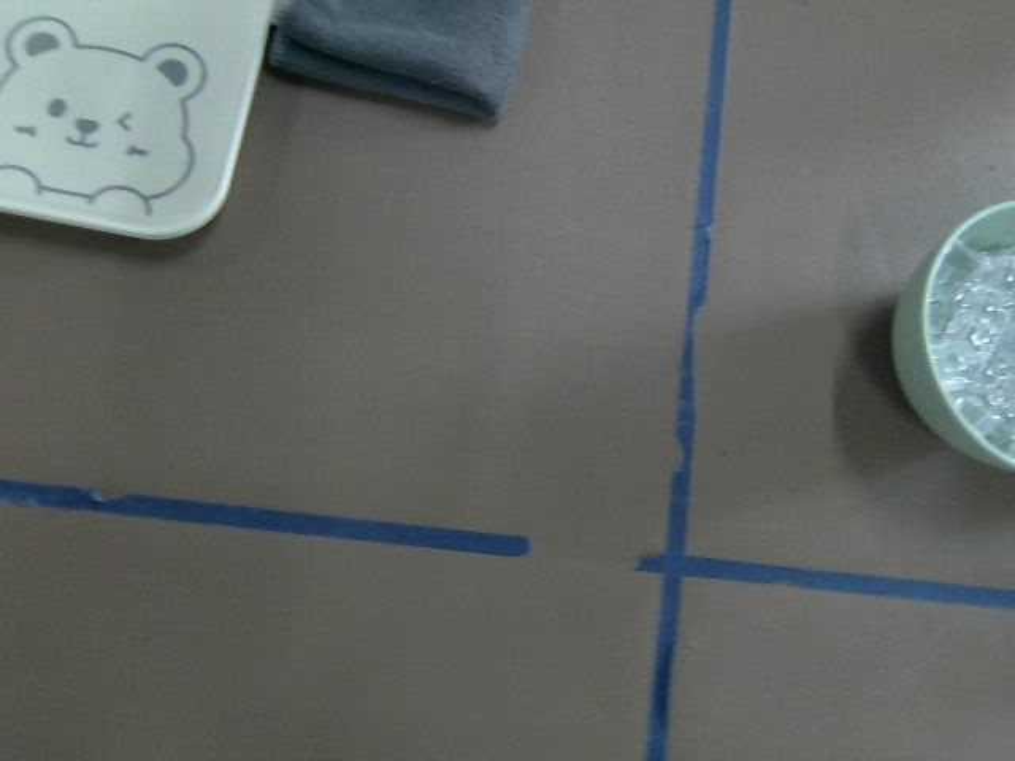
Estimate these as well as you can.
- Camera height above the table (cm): 35.2
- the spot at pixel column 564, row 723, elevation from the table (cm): 0.0
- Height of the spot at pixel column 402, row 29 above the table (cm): 1.7
